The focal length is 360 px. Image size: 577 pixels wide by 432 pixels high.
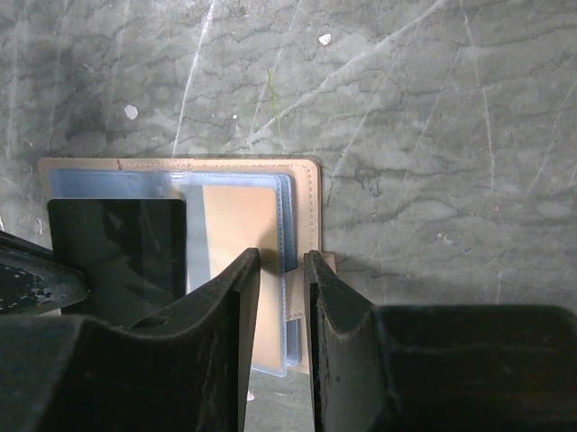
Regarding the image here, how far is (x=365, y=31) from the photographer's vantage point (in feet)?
0.410

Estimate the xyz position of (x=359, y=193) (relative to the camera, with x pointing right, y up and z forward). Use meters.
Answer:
(0.026, 0.008, 0.142)

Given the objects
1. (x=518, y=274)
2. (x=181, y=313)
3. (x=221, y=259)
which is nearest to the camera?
(x=181, y=313)

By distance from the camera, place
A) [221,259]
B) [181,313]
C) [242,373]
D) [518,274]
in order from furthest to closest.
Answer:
[221,259] > [518,274] > [242,373] > [181,313]

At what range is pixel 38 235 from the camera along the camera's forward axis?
0.708 ft

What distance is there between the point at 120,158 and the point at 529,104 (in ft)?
0.576

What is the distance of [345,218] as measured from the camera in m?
0.147

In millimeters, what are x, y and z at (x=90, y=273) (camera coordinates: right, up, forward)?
(-94, -27, 162)

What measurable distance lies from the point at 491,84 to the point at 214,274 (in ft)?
0.448

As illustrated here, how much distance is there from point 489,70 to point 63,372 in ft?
0.442

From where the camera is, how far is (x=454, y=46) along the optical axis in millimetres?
117

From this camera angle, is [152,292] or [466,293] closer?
[466,293]

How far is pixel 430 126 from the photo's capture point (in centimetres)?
12.7

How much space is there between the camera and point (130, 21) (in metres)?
0.154

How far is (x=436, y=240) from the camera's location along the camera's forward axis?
5.40 inches

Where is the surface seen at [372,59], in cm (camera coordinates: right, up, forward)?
(2.8, 5.5, 12.7)

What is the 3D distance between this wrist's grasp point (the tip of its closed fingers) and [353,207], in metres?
0.033

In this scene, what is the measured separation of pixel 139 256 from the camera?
0.166m

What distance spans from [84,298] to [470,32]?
187 millimetres

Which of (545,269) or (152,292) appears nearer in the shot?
(545,269)

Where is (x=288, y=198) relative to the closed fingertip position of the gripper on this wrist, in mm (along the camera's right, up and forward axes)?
(0, 23, -1)

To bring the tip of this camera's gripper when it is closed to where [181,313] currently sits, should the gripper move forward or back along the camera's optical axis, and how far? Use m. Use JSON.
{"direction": "back", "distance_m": 0.070}

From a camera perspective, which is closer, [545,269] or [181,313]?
[181,313]

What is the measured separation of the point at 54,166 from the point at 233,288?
0.155m

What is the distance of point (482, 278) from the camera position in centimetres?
13.5

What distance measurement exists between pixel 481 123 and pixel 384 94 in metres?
0.035

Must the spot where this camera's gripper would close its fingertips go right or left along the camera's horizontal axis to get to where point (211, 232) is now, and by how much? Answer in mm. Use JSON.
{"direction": "left", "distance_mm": 36}
